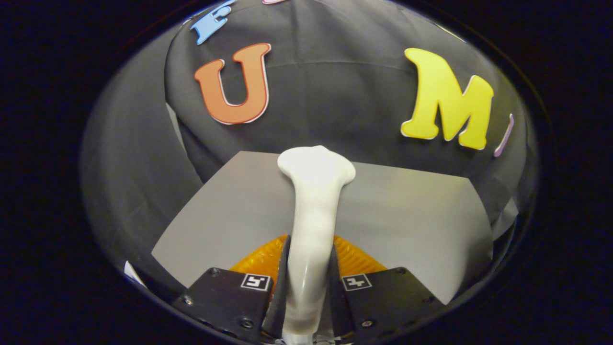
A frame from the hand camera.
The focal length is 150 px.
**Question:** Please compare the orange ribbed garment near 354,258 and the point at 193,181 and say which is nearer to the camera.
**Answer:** the orange ribbed garment near 354,258

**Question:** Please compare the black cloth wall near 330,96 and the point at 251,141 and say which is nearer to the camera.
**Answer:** the black cloth wall near 330,96

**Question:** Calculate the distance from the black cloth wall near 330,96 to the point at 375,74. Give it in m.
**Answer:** 0.130 meters

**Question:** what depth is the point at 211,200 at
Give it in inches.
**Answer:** 6.6 inches

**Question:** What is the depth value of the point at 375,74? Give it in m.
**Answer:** 0.255 meters

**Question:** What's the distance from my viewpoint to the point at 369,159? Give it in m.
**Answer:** 0.420 meters

